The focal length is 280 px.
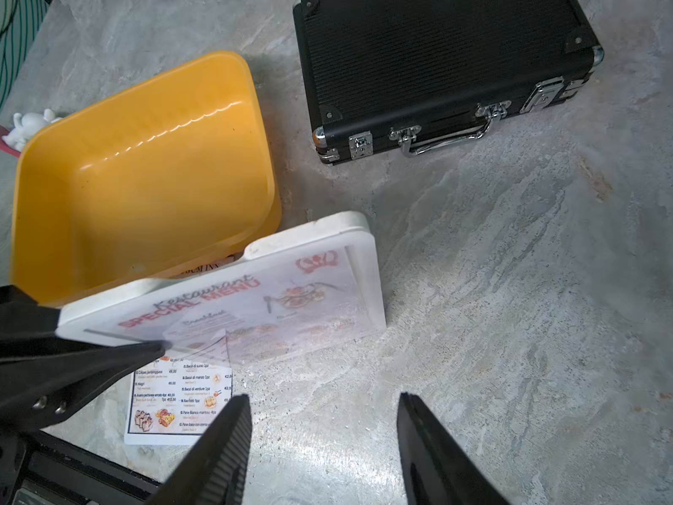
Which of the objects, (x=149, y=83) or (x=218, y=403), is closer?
(x=218, y=403)

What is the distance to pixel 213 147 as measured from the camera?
1.313 feet

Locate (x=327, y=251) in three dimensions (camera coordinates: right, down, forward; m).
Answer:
(-0.004, 0.000, 0.131)

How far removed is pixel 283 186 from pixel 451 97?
0.706ft

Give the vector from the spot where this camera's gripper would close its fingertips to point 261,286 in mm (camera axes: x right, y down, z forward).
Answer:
(-33, -34, 49)

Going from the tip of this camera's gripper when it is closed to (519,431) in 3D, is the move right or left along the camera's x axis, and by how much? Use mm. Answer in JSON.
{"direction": "right", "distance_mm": 180}

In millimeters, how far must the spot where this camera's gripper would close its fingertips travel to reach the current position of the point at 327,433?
244

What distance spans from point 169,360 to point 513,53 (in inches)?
19.96

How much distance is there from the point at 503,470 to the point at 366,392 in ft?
0.45

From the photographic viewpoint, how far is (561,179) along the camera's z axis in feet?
1.10

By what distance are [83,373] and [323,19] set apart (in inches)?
16.24

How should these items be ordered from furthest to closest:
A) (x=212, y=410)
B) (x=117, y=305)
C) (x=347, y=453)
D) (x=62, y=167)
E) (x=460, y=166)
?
1. (x=62, y=167)
2. (x=460, y=166)
3. (x=212, y=410)
4. (x=347, y=453)
5. (x=117, y=305)

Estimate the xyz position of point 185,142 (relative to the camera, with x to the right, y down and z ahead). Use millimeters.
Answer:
(-228, -155, 409)

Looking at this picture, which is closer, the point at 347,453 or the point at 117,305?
the point at 117,305

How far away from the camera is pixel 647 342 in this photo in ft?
0.96

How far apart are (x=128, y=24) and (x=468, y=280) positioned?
69.2cm

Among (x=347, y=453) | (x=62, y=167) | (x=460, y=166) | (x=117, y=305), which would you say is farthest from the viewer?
(x=62, y=167)

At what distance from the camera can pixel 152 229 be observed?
38.3 centimetres

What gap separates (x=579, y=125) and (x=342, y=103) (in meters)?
0.28

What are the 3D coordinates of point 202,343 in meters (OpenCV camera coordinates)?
(-0.099, 0.062, 0.202)

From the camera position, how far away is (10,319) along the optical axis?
14.4 cm

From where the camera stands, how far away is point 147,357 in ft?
0.58

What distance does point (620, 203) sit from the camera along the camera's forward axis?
1.058 feet

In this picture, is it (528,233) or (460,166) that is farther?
(460,166)

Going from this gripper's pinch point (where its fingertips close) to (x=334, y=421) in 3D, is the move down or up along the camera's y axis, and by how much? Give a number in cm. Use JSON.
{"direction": "down", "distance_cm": 11.8}

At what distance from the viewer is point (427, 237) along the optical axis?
33.8cm

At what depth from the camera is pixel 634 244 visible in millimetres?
312
